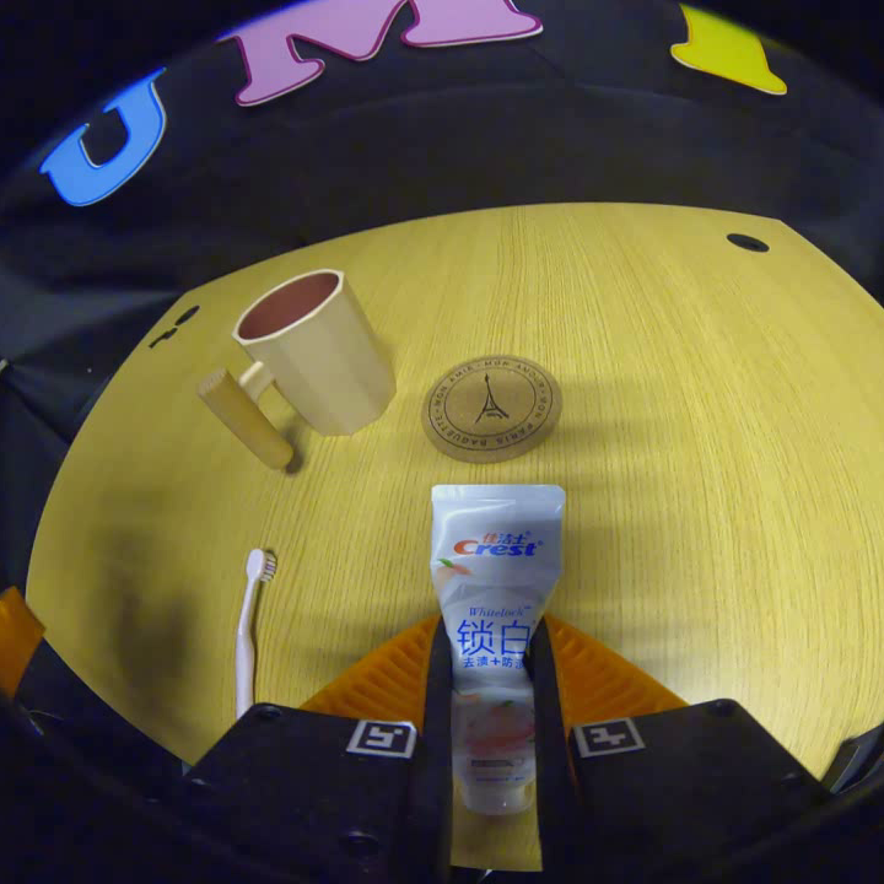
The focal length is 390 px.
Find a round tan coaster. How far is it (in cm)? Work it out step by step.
Position in the image: (494, 403)
Endpoints: (424, 408), (560, 408)
Size in pixels = 560 − 424 = 136 px
Physical size ≈ 9.0 cm
Depth = focal length × physical size / size in pixels = 390 × 9.0 / 136 = 25.8 cm
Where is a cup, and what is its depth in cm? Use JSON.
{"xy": [303, 329], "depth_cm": 19.3}
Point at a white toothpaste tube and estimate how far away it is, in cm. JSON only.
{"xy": [494, 519], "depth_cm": 13.6}
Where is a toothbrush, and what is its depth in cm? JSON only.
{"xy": [259, 560], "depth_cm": 20.6}
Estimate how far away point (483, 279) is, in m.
0.353
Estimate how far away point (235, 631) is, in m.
0.192
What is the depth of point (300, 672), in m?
0.174
